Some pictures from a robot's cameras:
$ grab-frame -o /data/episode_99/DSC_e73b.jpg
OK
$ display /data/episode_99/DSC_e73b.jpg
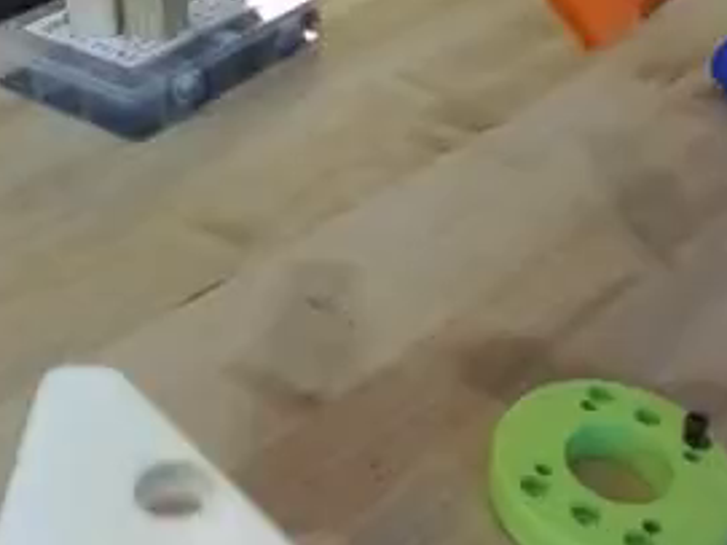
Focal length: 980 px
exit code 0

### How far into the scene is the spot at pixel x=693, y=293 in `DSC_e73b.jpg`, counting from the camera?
47.0 cm

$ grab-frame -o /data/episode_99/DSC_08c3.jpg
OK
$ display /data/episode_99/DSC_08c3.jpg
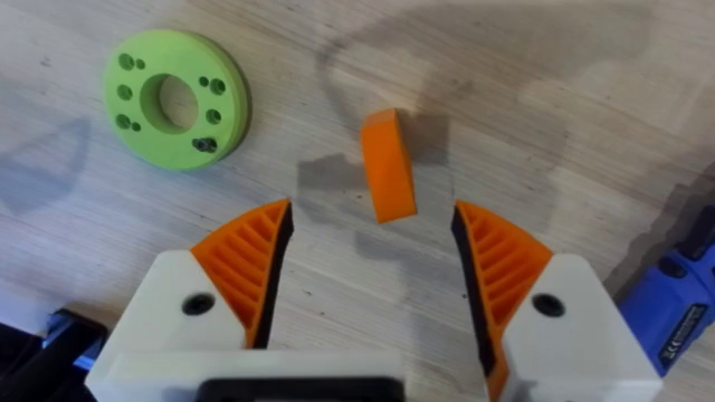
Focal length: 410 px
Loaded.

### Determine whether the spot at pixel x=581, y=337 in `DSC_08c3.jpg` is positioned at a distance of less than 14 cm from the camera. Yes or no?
yes

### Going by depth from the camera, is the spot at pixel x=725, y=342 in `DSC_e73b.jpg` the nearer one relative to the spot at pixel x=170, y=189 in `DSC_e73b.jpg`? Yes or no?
yes

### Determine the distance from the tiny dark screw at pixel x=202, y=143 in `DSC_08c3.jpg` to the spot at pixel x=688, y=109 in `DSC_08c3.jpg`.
30.0 cm

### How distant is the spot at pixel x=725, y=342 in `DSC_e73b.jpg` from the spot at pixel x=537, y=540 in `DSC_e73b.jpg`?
15.9 cm

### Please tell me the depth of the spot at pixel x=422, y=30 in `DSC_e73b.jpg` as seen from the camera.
69.2 cm

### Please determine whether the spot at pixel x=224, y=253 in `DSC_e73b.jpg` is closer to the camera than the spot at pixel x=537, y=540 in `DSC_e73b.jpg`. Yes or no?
no

